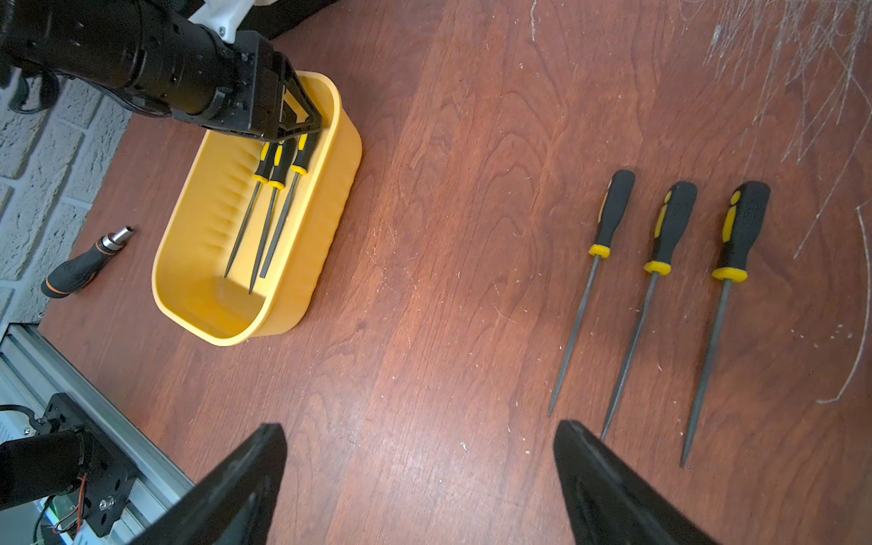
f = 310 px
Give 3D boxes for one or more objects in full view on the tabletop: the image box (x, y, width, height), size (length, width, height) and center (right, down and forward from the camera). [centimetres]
black screwdriver handle: [713, 181, 58, 101]; [6.0, 1.7, 1.8]; [19.5, -2.4, 20.7] cm

